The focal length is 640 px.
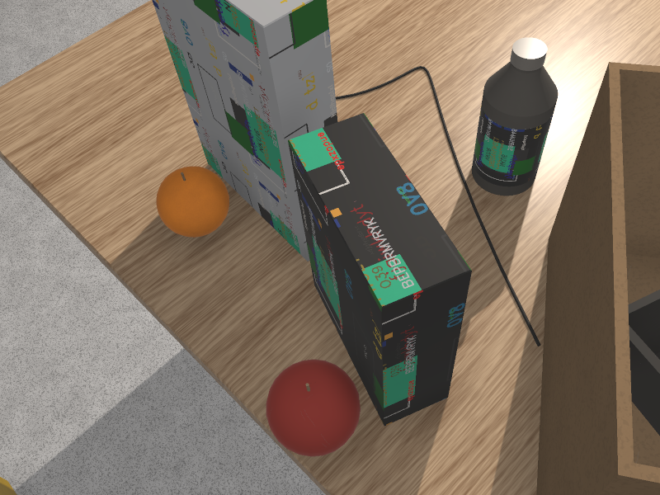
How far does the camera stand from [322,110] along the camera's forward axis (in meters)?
0.518

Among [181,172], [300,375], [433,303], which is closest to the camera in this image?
[433,303]

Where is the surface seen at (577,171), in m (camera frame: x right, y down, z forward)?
(0.205, -0.063, 0.530)

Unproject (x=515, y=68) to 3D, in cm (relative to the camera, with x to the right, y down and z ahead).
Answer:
(16.7, -16.2, 57.8)

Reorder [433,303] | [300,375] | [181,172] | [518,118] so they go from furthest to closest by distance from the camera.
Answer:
[181,172], [518,118], [300,375], [433,303]

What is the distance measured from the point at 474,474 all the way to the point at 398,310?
20.6 centimetres

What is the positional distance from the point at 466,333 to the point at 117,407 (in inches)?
42.23

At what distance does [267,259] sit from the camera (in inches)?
25.89

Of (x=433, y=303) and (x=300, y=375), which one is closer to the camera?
(x=433, y=303)

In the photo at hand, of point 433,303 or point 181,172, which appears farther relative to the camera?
point 181,172

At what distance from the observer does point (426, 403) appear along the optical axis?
54.7 centimetres

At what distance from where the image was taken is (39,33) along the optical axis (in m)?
2.278

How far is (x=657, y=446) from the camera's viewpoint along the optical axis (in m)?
0.518

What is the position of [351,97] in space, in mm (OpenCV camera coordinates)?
(27, -184, 787)

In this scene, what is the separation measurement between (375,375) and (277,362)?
0.129 meters

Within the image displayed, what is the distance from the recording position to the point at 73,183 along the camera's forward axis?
2.429 ft

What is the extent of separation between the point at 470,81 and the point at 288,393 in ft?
1.564

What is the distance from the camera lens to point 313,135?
1.540ft

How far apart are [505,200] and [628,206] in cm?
13.4

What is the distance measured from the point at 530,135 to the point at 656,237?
0.149m

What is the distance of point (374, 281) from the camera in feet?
1.290

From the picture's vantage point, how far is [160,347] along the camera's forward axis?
1.514 metres

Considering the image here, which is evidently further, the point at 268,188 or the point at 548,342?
the point at 268,188
